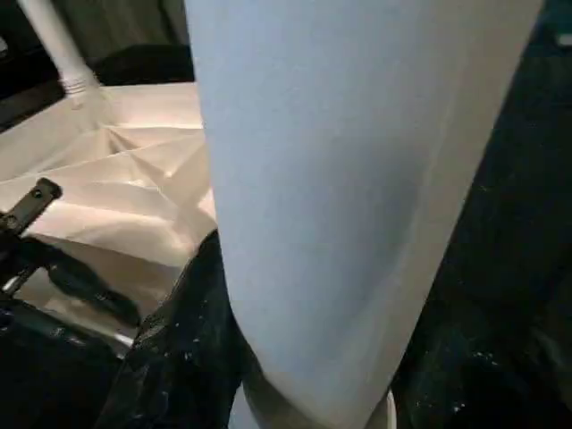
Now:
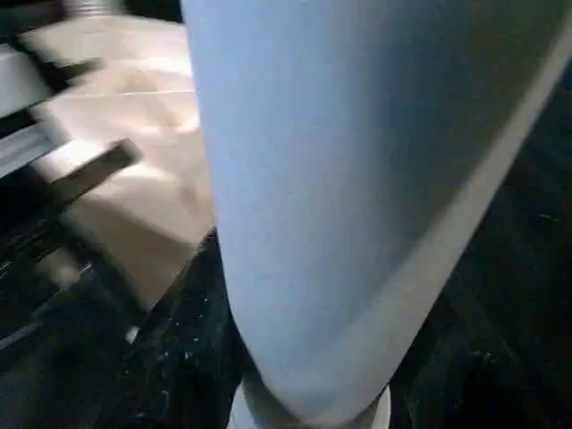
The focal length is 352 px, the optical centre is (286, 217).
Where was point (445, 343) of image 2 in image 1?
on the gripper
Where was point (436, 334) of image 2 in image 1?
on the gripper
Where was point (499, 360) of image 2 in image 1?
on the gripper
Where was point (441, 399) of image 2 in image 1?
on the gripper
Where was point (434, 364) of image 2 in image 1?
on the gripper
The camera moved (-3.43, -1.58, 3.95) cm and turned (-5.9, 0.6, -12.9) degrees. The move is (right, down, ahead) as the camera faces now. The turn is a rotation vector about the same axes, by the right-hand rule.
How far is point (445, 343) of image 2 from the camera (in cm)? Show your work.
Match in image 1: it moves with the camera, so can't triangulate
Depth by eye: about 6.6 cm
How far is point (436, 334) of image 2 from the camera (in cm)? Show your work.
Match in image 1: it moves with the camera, so can't triangulate
Depth by eye: about 6.8 cm
